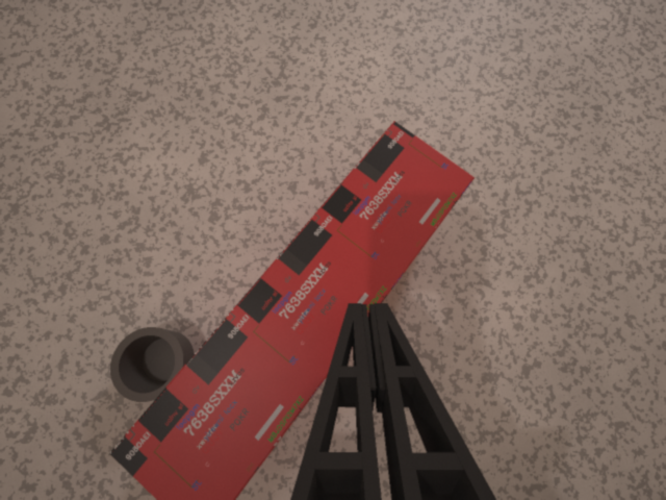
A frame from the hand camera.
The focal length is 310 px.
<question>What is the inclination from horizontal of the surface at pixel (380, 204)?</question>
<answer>0 degrees</answer>
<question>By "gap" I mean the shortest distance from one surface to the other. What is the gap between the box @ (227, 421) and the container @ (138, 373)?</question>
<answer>0.2 inches</answer>
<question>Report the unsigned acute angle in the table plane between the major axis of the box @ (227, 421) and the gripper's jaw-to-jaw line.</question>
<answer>52 degrees</answer>
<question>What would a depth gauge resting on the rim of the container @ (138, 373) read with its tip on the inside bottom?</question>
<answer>0.6 inches</answer>
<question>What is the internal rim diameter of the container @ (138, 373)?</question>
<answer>1.0 inches</answer>
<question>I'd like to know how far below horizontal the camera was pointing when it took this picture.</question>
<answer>77 degrees</answer>
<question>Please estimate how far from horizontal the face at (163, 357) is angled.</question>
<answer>0 degrees</answer>
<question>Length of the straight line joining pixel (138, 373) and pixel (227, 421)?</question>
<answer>2.9 inches</answer>
